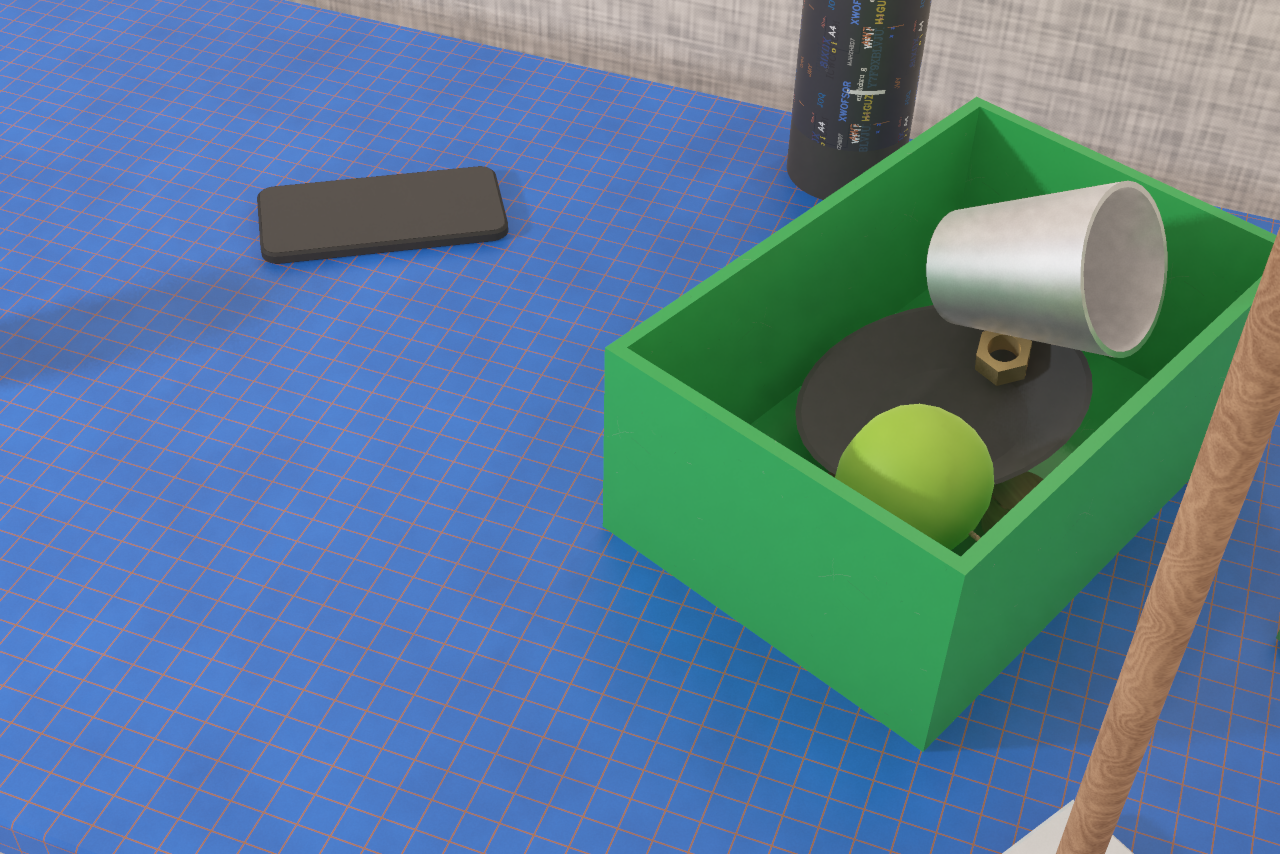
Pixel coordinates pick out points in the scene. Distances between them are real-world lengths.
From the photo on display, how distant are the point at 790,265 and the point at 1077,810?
1.107 ft

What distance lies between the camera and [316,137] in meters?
1.092

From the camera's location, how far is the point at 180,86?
1.133 m

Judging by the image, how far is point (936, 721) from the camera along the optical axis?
739 millimetres

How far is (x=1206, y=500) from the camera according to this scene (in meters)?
0.483

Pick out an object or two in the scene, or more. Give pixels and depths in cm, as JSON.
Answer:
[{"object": "cup", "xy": [1042, 268], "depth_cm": 78.1}]

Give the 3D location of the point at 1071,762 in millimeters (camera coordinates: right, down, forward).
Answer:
(194, 151, 745)

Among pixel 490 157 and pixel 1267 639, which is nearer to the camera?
pixel 1267 639

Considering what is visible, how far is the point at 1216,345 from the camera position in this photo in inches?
30.84

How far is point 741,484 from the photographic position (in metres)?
0.741

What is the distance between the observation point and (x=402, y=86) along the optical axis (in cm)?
113.9

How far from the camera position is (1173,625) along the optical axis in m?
0.519

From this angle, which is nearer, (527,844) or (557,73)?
(527,844)

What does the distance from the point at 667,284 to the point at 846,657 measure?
1.026ft

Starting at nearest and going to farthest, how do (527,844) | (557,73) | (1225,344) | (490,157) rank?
1. (527,844)
2. (1225,344)
3. (490,157)
4. (557,73)

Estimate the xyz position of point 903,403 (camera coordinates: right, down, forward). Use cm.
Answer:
(13.8, -1.2, 86.9)

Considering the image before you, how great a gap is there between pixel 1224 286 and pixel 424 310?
17.41 inches

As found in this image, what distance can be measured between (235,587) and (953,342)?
0.393m
